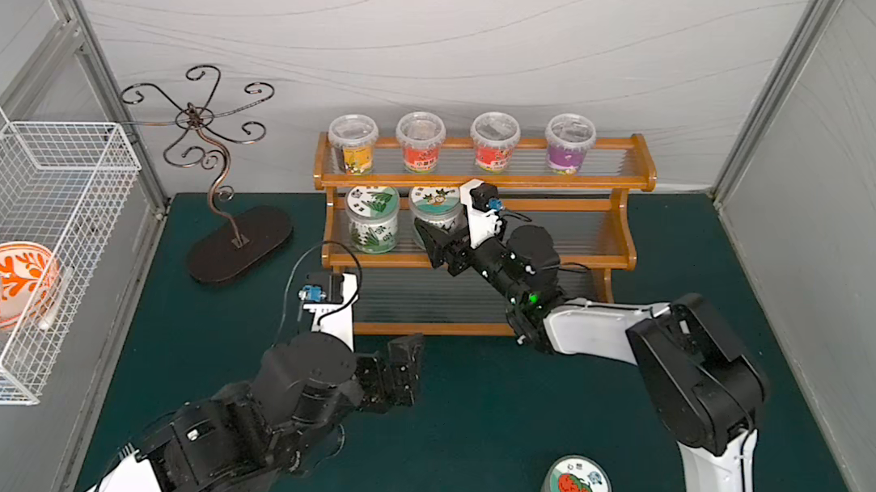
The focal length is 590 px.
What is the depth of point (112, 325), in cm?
109.3
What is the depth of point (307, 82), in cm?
110.0
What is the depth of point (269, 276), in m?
1.117
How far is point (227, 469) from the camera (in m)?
0.446
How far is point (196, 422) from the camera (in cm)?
46.8
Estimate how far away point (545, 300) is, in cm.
79.8
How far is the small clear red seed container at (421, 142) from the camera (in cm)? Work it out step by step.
Opposite edges: (421, 111), (421, 174)
Real span ≈ 9.0 cm
Span in the image = 174 − 111 = 63 px
Distance = focal length × real span / span in the image = 590 × 9.0 / 63 = 84.3 cm
